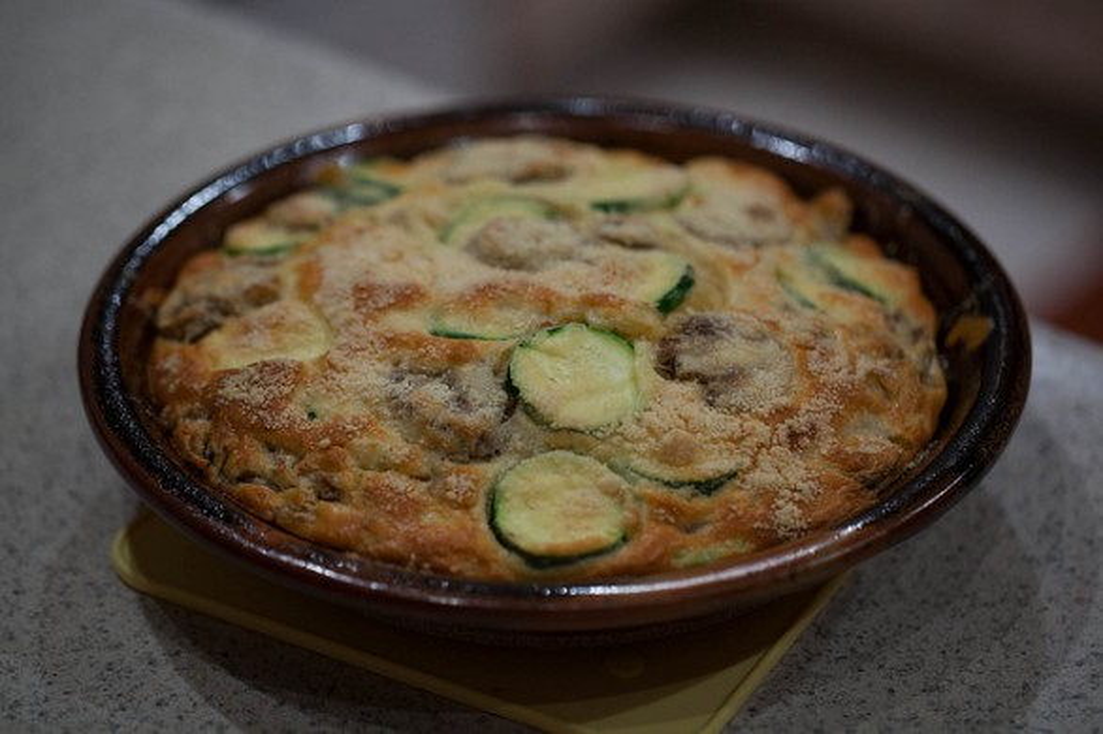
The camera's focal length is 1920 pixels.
| object length the golden brown crust near [448, 300] | 22.3 centimetres |
| true distance the zucchini slice near [559, 509] to the golden brown crust near [448, 300] | 8.6 centimetres |
| measured depth of the golden brown crust near [448, 300] | 55.8 centimetres |
| the zucchini slice near [559, 509] width, estimated | 3.6 centimetres |
